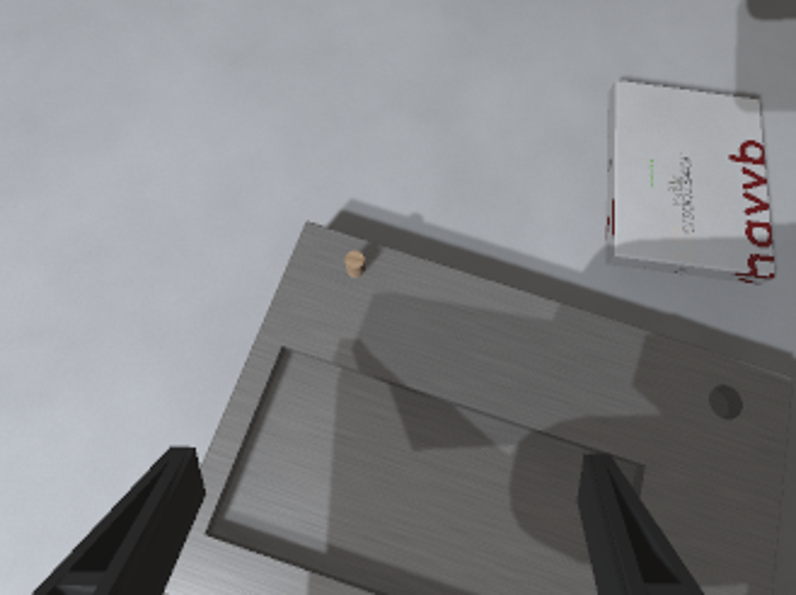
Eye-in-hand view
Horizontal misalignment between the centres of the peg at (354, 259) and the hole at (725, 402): 11 cm
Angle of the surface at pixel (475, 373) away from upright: 90 degrees
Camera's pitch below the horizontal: 74 degrees
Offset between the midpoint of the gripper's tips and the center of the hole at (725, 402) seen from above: 10 cm
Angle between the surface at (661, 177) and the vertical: 90 degrees
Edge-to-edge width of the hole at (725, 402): 1 cm
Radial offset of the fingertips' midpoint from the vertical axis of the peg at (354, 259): 6 cm
